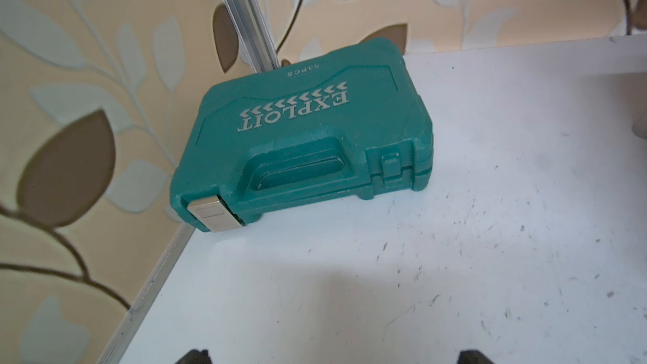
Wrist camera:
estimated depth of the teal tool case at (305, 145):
23.8 cm
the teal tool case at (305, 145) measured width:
23.3 cm
